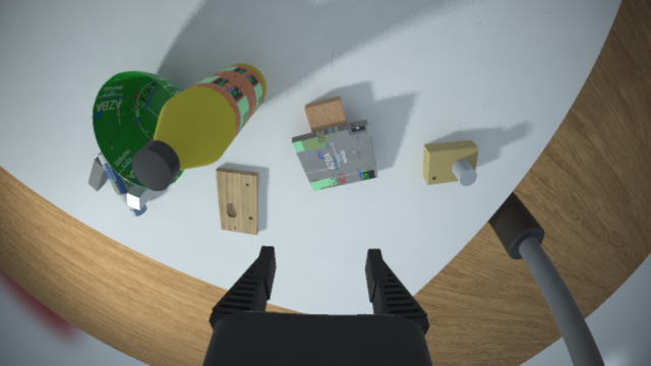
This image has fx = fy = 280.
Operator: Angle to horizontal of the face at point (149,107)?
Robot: ~0 deg
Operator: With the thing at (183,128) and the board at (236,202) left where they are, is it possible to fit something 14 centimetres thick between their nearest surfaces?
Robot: No
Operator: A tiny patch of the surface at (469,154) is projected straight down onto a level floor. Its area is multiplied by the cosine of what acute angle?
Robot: ~3 deg
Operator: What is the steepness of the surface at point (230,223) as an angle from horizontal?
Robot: ~1 deg
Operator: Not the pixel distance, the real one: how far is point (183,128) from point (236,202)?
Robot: ~25 centimetres
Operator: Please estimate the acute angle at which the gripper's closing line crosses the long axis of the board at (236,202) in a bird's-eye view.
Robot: ~83 deg
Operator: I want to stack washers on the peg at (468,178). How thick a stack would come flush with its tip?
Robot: ~3 centimetres
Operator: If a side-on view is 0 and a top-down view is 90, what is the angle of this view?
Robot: ~58 deg
